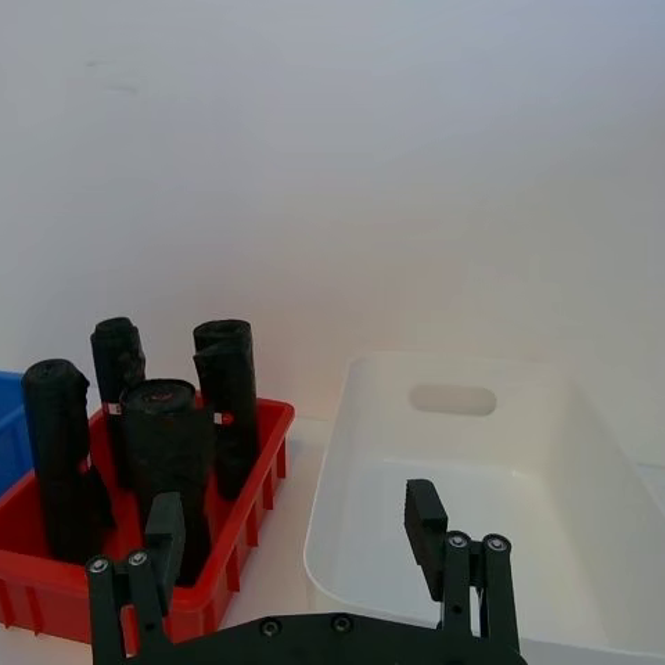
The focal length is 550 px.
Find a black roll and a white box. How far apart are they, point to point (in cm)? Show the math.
Black roll: at (76, 506), depth ~ 39.5 cm
White box: at (522, 460), depth ~ 50.3 cm
Difference in the image plane ~ 37.2 cm
Depth difference = 50.3 - 39.5 = 10.8 cm
Total distance = sqrt(difference in the image plane**2 + depth difference**2) = sqrt(37.2**2 + 10.8**2) = 38.7 cm
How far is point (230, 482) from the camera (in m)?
0.473
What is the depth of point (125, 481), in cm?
49.8
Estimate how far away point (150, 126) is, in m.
0.552
